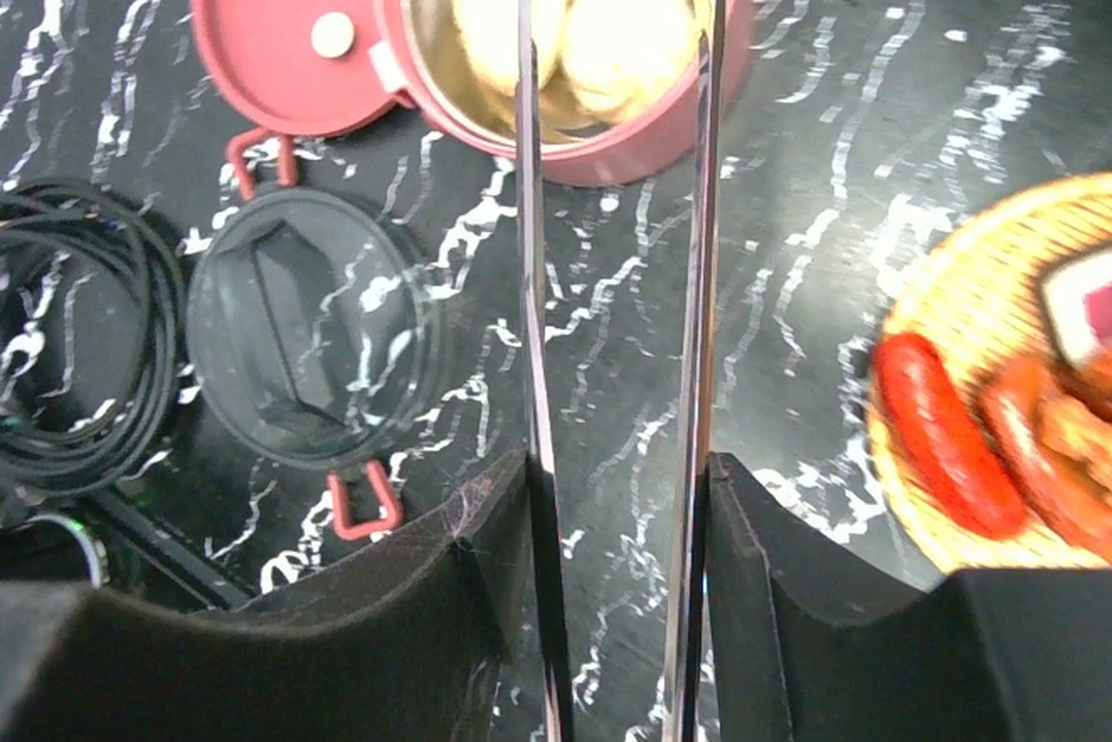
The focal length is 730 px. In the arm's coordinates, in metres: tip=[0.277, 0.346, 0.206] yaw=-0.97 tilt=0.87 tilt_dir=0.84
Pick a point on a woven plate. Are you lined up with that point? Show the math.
Woven plate: pixel (966, 305)
Spot straight below the gripper: (747, 404)
Error right in the image ≈ 0.091 m
Error up in the image ≈ 0.042 m
Image right, in the arm's axes = (cos(yaw), sin(yaw)) = (cos(-0.97), sin(-0.97)) = (0.565, -0.825)
Image up, in the arm's axes = (-sin(yaw), cos(yaw)) = (0.825, 0.565)
Move = error right × image right + error up × image up = 0.091 × (0.565, -0.825) + 0.042 × (0.825, 0.565) = (0.086, -0.051) m
New position = tip + move = (0.277, 0.346) + (0.086, -0.051) = (0.363, 0.295) m
Distance to move = √(0.086² + (-0.051)²) = 0.100 m
Lined up (within 0.02 m)? 0.100 ≥ 0.02, so no
